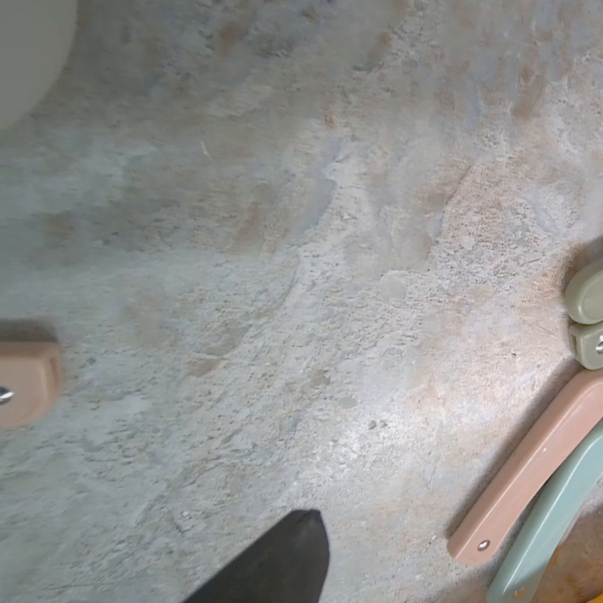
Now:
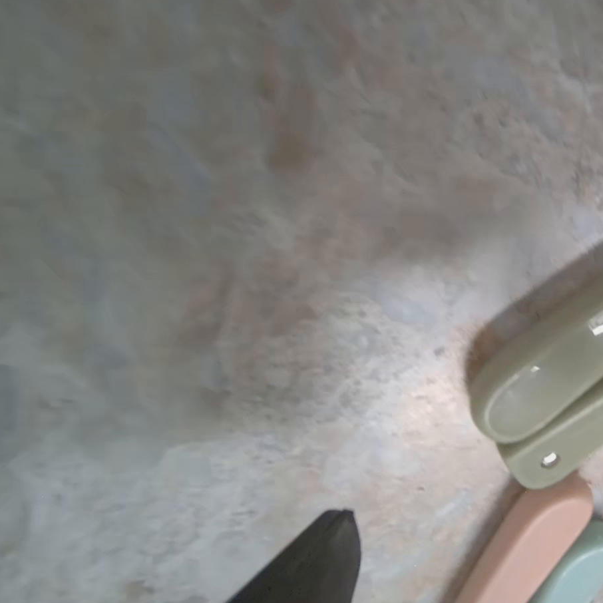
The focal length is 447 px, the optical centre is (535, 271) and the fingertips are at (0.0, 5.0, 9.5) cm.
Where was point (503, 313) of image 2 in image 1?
[593, 242]
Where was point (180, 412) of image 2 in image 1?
[407, 246]
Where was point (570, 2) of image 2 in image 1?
out of view
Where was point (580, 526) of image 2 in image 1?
[599, 416]
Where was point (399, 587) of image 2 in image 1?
[474, 437]
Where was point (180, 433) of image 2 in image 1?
[400, 262]
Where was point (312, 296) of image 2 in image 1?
[504, 195]
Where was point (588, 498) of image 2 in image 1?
out of view
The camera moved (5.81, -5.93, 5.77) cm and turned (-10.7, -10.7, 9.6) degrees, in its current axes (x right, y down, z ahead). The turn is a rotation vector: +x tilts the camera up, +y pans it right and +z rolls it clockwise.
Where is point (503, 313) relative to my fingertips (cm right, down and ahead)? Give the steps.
In image 1: (593, 242)
Lens distortion: small
Corrected for the turn = (593, 242) rotated by (10.7, 10.7, -9.6) degrees = (671, 136)
Shift in y = 136 - 313 = -177 px
Pixels from centre = 136 - 271 = -135 px
Depth = (focal length * move down - pixels from centre * move ahead) / shift = (447 * (-5.93) - (-135) * 5.77) / (-177) = (-2650.71 - (-778.95)) / (-177) = -1871.76 / (-177) = 10.6 cm
Right of the camera = (x - centre x) * depth / focal length = (503 - 535) * 10.6 / 447 = -0.8 cm
Down from the camera = (y - centre y) * depth / focal length = (313 - 271) * 10.6 / 447 = 1.0 cm
From the fingertips = (right, down, depth) - fingertips = (-0.8, 1.0, 10.6) - (0.0, 5.0, 9.5) = (-0.8, -4.0, 1.1) cm
Would the fingertips close on that exact spot? no
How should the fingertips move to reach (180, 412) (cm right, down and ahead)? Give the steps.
In image 1: (407, 246)
Lens distortion: small
Corrected for the turn = (407, 246) rotated by (10.7, 10.7, -9.6) degrees = (482, 178)
Shift in x = 482 - 180 = 302 px
Pixels from centre = 482 - 535 = -53 px
Depth = (focal length * move right - pixels from centre * move ahead) / shift = (447 * 5.81 - (-53) * 5.77) / 302 = (2597.07 - (-305.81)) / 302 = 2902.88 / 302 = 9.6 cm
Right of the camera: about -7.7 cm
Down from the camera: about 2.8 cm
From the fingertips = (right, down, depth) - fingertips = (-7.7, 2.8, 9.6) - (0.0, 5.0, 9.5) = (-7.7, -2.2, 0.1) cm
Would the fingertips close on that exact spot? no
